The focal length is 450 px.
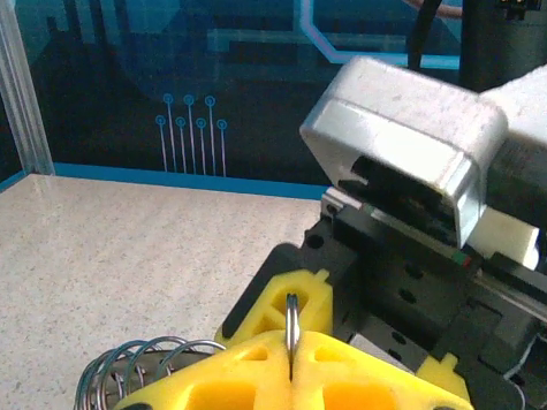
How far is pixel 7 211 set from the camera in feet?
2.223

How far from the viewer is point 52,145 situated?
838mm

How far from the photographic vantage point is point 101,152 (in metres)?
0.823

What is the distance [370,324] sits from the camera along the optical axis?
0.180m

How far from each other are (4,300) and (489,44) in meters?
0.542

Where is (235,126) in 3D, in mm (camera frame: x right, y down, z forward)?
(-62, -131, 741)

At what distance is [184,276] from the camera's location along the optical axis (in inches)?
21.23

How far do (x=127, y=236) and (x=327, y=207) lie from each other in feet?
1.639

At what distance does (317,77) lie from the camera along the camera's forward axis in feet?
2.217

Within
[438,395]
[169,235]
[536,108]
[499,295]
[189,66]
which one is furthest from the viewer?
[189,66]

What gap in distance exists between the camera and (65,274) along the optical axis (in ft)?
1.794

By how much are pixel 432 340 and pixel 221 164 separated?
0.648 m

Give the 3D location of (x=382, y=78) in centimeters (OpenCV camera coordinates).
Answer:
(2.5, -2.8, 9.9)

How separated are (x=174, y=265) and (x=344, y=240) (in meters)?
0.432

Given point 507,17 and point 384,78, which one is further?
point 507,17

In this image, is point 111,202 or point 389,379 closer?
point 389,379

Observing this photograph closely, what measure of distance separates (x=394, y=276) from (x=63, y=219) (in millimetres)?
612

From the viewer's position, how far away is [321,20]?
63.4cm

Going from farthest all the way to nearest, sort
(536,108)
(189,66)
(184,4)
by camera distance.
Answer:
(189,66) → (184,4) → (536,108)

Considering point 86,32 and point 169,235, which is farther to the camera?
point 86,32

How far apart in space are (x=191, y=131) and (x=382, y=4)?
364mm

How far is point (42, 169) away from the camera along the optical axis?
2.756ft

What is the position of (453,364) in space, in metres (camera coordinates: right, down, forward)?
(0.049, 0.044, 0.122)
